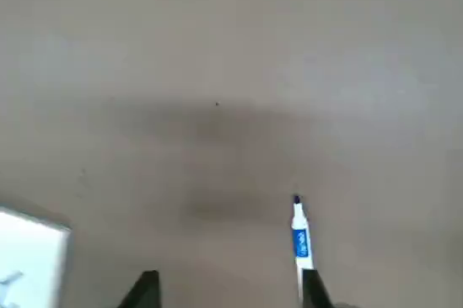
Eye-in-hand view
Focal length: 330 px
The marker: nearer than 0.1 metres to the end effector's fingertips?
no
